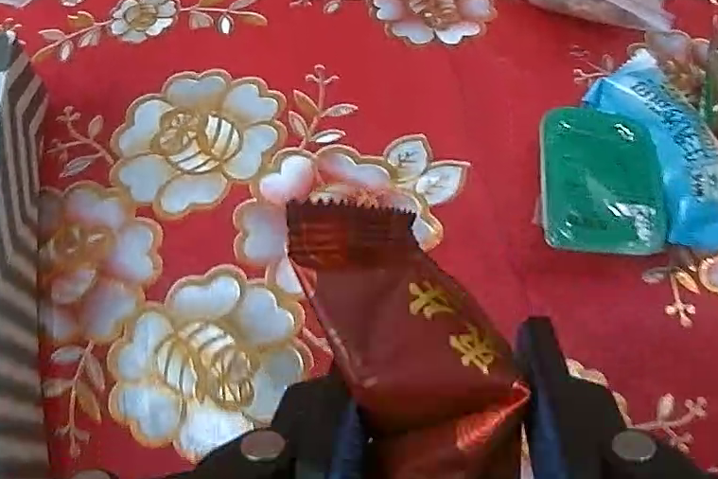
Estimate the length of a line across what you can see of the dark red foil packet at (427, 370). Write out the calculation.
Physical size ≈ 2.8 cm
Endpoints: (350, 390), (510, 350)
Size in pixels = √((510 - 350)² + (390 - 350)²) = 165 px
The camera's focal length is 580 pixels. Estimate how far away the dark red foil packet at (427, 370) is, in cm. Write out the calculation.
Depth = focal length × physical size / size in pixels = 580 × 2.8 / 165 = 9.8 cm
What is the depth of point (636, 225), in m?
0.182
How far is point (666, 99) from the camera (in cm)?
20.1
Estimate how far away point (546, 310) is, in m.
0.182
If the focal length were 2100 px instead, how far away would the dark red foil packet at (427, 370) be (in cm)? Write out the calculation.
Depth = focal length × physical size / size in pixels = 2100 × 2.8 / 165 = 35.6 cm
